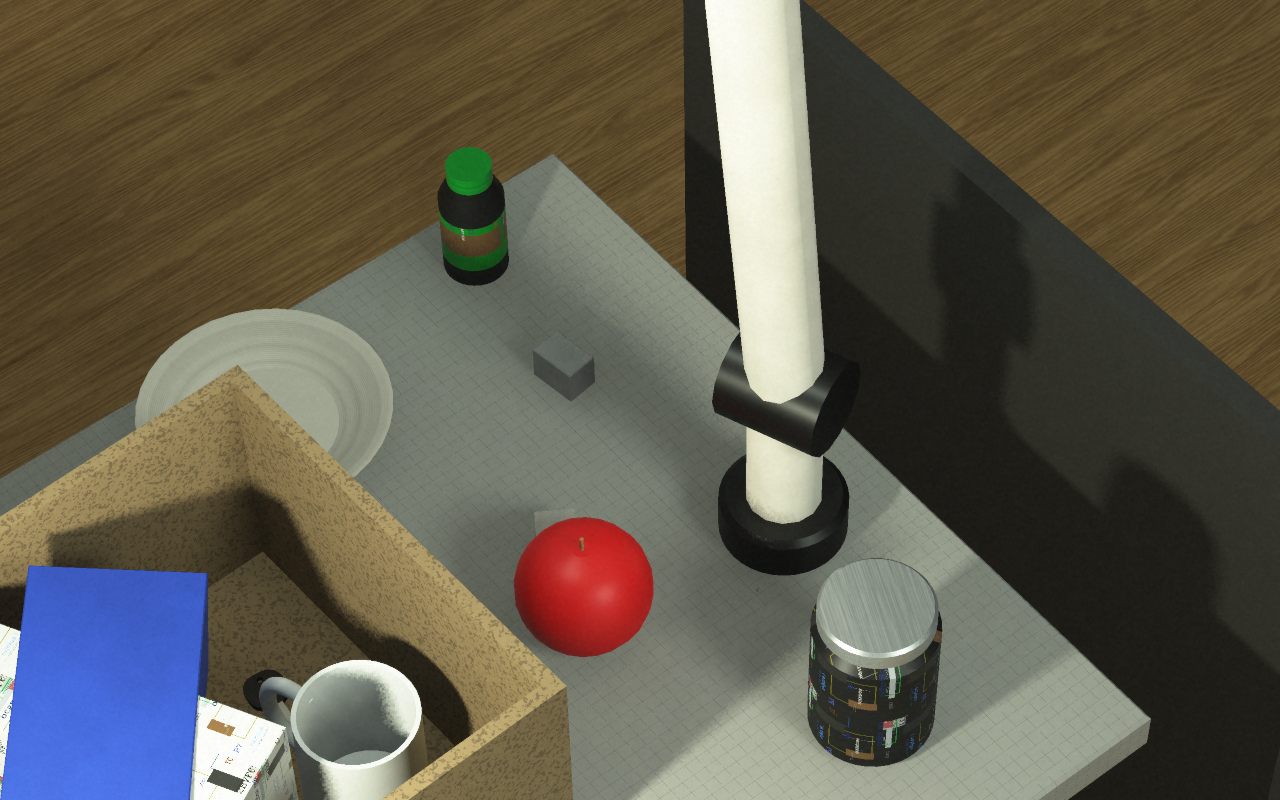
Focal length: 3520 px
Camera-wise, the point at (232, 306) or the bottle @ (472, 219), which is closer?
The bottle @ (472, 219)
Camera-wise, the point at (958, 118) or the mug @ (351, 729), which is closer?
The mug @ (351, 729)
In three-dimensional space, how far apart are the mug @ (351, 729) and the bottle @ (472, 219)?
Around 0.37 m
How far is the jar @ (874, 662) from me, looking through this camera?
Around 1.99 m
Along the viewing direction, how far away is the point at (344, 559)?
Around 2.07 m
